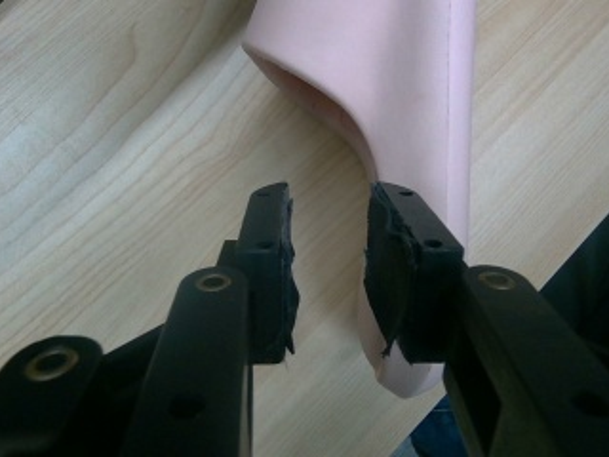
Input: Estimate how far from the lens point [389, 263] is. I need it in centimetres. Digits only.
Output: 9.8
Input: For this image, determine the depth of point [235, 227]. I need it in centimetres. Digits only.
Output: 21.4
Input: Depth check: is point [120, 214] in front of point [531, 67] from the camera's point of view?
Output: Yes.
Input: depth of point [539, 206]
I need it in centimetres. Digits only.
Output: 24.1
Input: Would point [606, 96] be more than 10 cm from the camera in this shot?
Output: Yes.
